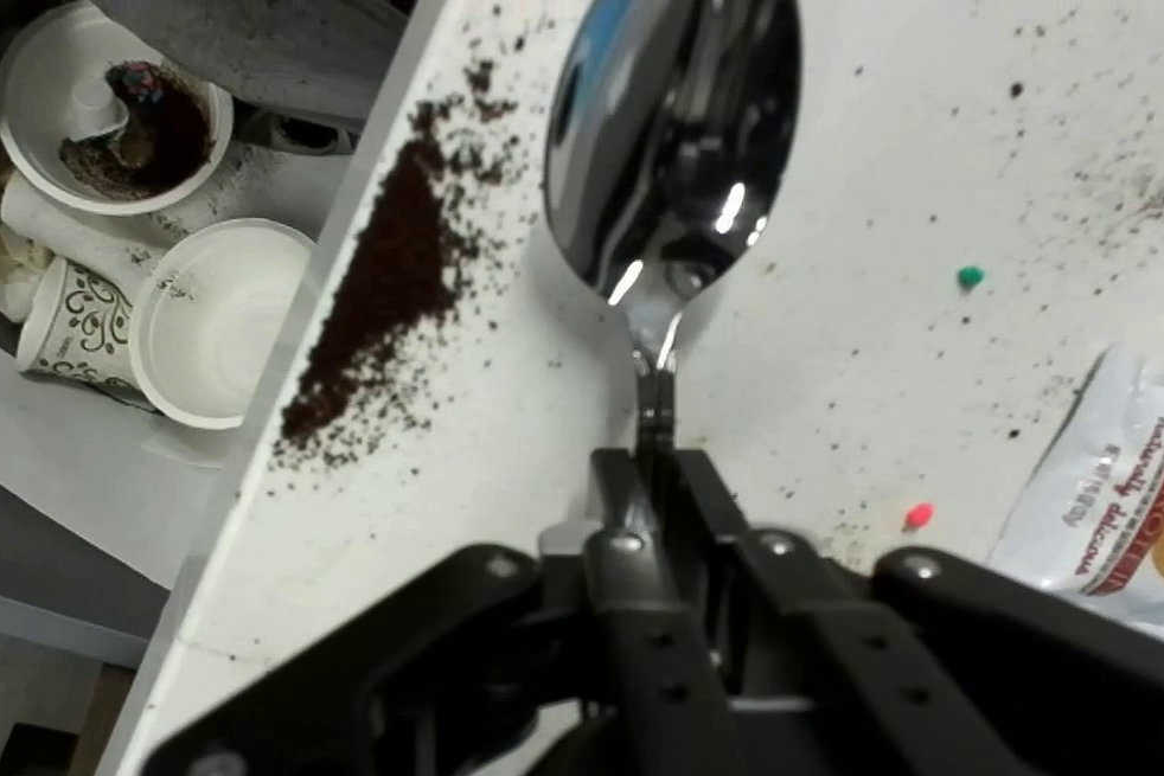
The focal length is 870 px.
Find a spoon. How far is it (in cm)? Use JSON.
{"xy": [675, 114], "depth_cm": 14.5}
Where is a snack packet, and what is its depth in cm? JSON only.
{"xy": [1123, 528], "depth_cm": 21.6}
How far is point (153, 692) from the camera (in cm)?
18.0
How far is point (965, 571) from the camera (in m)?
0.119
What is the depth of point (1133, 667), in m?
0.099
